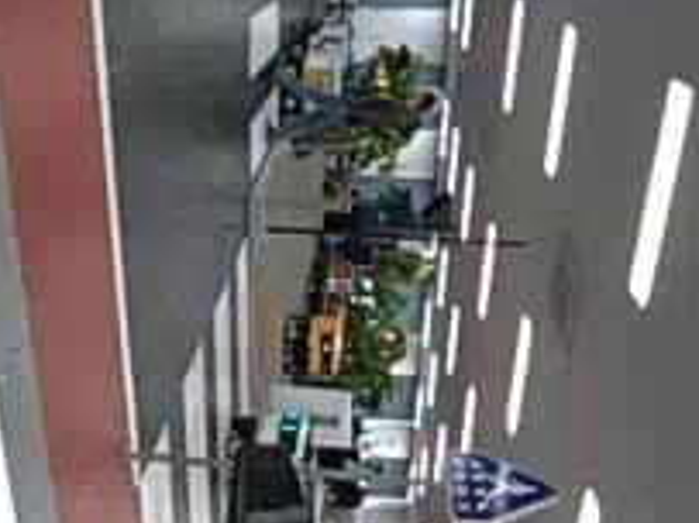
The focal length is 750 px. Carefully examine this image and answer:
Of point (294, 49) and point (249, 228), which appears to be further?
point (294, 49)

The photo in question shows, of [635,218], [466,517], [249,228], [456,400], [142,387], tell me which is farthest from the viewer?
[456,400]

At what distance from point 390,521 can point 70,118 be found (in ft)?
41.30

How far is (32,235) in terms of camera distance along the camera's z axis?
239.2cm

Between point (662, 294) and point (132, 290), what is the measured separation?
2.79m

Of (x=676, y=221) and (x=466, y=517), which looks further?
(x=676, y=221)

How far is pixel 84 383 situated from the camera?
2.97 m

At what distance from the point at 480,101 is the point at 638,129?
20.843ft

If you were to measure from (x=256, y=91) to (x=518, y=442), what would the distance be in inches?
168.10

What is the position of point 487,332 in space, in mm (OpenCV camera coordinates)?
(1650, 855, 9329)

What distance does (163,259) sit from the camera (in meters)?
4.08

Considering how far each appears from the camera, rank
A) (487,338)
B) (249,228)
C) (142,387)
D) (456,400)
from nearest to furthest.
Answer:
1. (142,387)
2. (249,228)
3. (487,338)
4. (456,400)

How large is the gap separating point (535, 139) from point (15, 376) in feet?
19.64

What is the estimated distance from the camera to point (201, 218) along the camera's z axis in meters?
5.05

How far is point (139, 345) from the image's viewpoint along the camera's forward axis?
3.73 meters

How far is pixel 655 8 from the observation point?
4.39m

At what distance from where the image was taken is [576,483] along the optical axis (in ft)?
18.23

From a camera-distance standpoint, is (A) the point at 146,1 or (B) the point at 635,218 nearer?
(A) the point at 146,1

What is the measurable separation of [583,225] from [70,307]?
13.328 ft

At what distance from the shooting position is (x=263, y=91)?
7620 mm

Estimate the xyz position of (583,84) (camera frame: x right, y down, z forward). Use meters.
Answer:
(1.785, -1.370, 5.866)

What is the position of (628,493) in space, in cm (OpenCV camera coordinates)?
(161.3, 135.6, 455.2)

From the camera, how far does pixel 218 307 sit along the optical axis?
5811 mm
